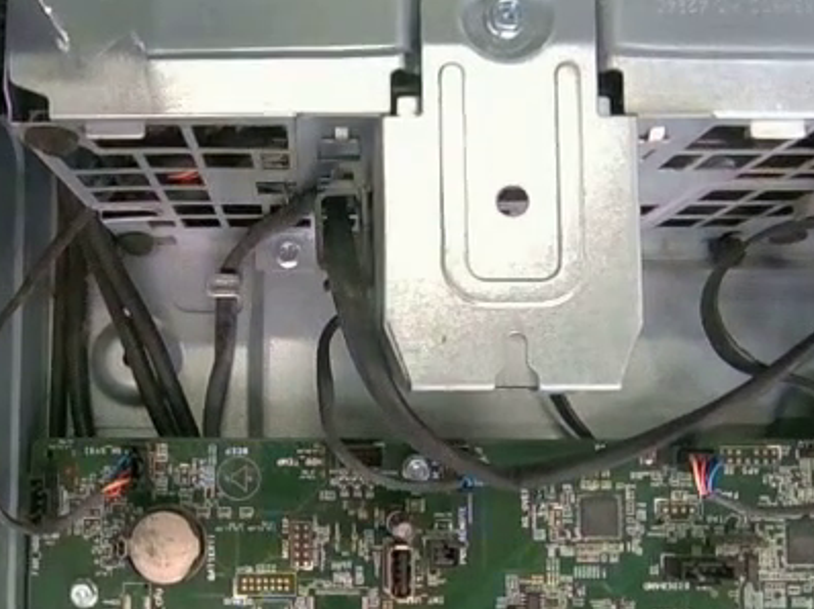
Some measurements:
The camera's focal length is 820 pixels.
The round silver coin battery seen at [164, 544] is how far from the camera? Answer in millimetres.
224 millimetres
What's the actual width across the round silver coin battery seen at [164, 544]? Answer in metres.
0.022 metres
